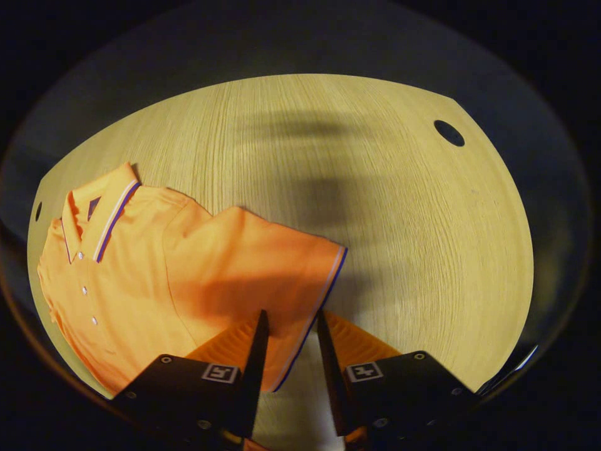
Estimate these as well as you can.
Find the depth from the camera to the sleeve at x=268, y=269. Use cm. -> 14.1 cm
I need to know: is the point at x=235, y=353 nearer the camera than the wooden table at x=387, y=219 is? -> Yes
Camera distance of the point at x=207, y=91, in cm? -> 20.3 cm
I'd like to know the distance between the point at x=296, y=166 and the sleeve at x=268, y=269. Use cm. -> 9.8 cm
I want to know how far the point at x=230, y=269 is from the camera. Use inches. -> 5.5 in
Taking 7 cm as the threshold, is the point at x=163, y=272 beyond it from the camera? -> Yes
